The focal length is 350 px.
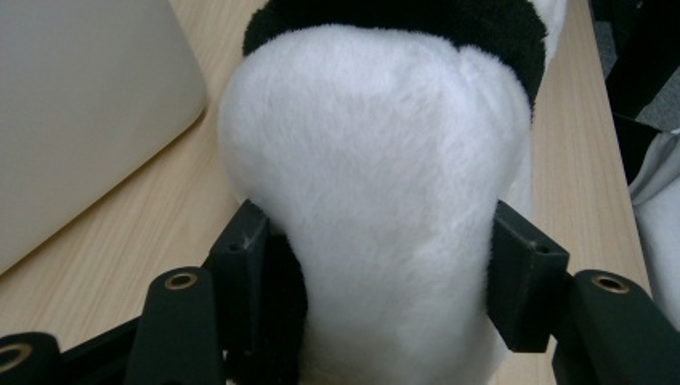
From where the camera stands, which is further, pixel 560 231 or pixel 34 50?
pixel 560 231

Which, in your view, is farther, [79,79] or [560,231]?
[560,231]

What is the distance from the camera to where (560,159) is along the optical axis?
0.22 m

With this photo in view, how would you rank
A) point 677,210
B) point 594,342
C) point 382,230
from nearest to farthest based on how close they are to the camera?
1. point 594,342
2. point 382,230
3. point 677,210

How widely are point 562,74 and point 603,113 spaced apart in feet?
0.13

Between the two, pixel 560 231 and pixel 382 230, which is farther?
pixel 560 231

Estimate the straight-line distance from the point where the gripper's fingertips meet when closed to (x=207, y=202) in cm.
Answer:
13.4

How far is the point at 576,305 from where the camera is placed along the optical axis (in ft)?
0.21

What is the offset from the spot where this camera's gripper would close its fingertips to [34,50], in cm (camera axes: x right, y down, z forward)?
(-13.1, -6.4, 2.4)

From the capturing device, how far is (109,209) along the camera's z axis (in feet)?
0.70

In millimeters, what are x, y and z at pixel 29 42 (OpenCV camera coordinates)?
(-121, -59, 135)

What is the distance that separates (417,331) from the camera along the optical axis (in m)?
0.08

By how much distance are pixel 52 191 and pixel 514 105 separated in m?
0.22

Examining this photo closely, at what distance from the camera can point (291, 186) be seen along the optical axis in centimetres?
7.9

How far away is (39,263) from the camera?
19.9 cm

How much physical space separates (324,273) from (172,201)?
16.8 cm

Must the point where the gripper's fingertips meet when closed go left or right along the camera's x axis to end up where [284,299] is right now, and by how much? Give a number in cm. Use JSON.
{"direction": "left", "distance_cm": 2.3}

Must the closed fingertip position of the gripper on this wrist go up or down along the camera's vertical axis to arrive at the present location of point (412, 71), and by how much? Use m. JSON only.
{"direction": "up", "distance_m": 0.033}

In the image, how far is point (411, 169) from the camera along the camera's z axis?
72 millimetres

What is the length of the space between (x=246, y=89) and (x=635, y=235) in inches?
8.80

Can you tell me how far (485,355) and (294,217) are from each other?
5.9cm

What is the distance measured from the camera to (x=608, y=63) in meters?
1.06

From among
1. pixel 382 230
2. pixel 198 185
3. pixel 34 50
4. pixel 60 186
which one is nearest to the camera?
pixel 382 230

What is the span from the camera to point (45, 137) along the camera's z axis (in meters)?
0.16

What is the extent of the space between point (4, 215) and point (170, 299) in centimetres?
17.5

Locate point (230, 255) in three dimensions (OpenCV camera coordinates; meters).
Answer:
(-0.022, 0.013, 0.069)

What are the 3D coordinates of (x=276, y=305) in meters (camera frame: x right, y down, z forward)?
(-0.015, 0.026, 0.081)
